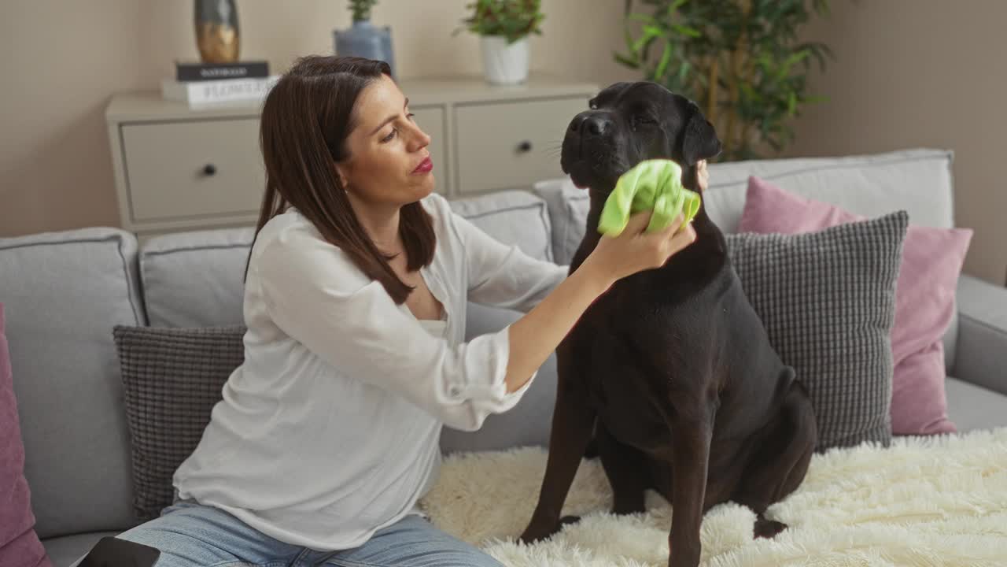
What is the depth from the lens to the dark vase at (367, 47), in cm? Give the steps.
Edges: (332, 33), (394, 54)
True size across the line of sight ≈ 19.2 cm
Size in pixels = √((394 - 332)² + (54 - 33)²) = 65 px
Focal length ≈ 960 px
Depth = focal length × true size / size in pixels = 960 × 19.2 / 65 = 283.6 cm
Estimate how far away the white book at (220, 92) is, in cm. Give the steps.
Edges: (161, 93), (271, 89)
True size across the line of sight ≈ 31.6 cm
Size in pixels = √((271 - 161)² + (93 - 89)²) = 110 px
Depth = focal length × true size / size in pixels = 960 × 31.6 / 110 = 275.8 cm
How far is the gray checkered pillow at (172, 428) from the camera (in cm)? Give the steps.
Edges: (149, 326), (149, 520)
True size across the line of sight ≈ 30.9 cm
Size in pixels = 520 - 326 = 194 px
Depth = focal length × true size / size in pixels = 960 × 30.9 / 194 = 152.9 cm
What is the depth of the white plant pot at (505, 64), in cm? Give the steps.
Edges: (482, 60), (530, 60)
True size across the line of sight ≈ 15.0 cm
Size in pixels = 530 - 482 = 48 px
Depth = focal length × true size / size in pixels = 960 × 15.0 / 48 = 300.0 cm
